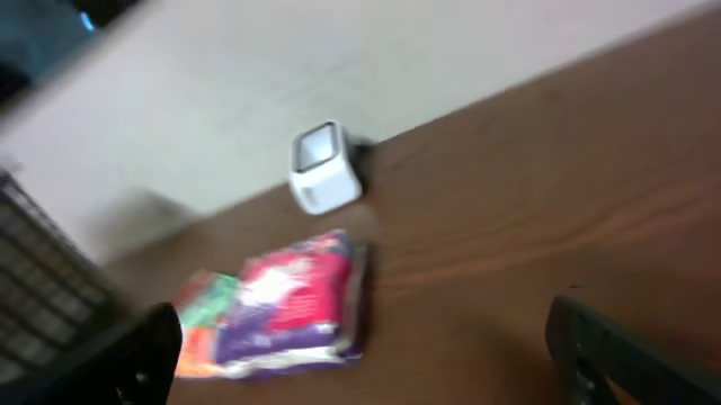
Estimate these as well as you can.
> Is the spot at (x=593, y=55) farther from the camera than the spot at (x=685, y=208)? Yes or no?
yes
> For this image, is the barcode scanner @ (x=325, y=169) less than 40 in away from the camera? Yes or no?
yes
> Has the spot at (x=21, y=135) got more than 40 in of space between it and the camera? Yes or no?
no
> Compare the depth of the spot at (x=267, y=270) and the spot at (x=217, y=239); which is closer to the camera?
The spot at (x=267, y=270) is closer.
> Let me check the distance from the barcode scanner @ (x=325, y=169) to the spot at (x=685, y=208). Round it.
Around 14 in.
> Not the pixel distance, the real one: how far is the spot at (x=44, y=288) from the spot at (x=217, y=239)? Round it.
Approximately 10 in.
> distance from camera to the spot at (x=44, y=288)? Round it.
Approximately 21 in.
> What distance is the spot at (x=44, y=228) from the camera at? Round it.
22 in from the camera.
